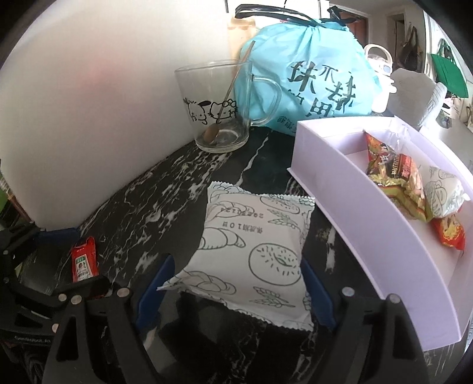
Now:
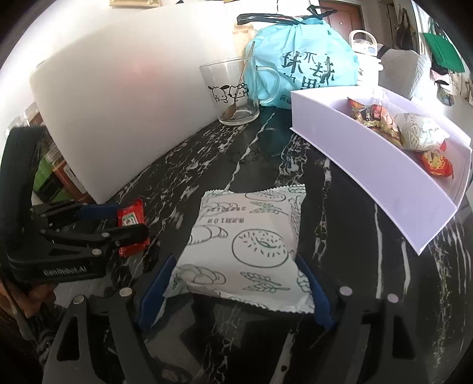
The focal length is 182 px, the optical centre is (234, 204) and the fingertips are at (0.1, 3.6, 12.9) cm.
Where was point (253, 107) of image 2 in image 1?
[241, 127]
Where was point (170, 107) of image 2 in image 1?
[132, 125]
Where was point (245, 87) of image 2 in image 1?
[233, 105]
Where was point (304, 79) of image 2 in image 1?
[316, 102]
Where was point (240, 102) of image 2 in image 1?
[225, 122]
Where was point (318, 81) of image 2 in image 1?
[334, 107]
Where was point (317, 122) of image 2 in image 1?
[325, 173]
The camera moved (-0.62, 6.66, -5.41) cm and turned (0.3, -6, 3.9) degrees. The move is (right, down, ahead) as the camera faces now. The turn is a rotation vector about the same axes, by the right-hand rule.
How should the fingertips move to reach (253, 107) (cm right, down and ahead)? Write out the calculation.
In image 1: (241, 127)
Lens distortion: too large to triangulate
Depth by eye ≈ 25.6 cm
Right of the camera ≈ 2.9 cm
Down from the camera ≈ -15.4 cm
Offset = (right, down, depth) - fingertips = (2.9, -15.4, 25.6) - (0.1, 3.6, 12.9) = (2.8, -19.0, 12.7) cm
Between the fingers? no
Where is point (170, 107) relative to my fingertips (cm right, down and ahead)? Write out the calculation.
In image 1: (132, 125)
Lens distortion: too large to triangulate
Depth by eye ≈ 23.8 cm
Right of the camera ≈ -9.8 cm
Down from the camera ≈ -14.9 cm
Offset = (right, down, depth) - fingertips = (-9.8, -14.9, 23.8) - (0.1, 3.6, 12.9) = (-9.9, -18.5, 10.9) cm
Between the fingers? no
